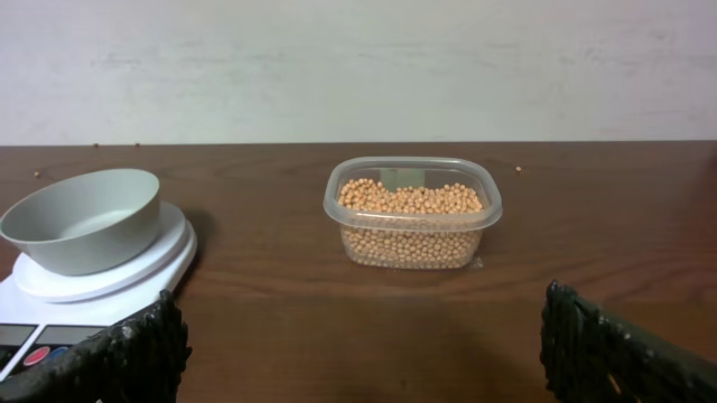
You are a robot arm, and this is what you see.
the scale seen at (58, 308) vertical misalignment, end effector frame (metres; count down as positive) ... 0.13
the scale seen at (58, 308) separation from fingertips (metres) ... 0.32
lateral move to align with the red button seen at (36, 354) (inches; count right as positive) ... -9
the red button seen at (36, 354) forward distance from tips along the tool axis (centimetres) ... 12
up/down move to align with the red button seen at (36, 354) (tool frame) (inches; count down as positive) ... 6
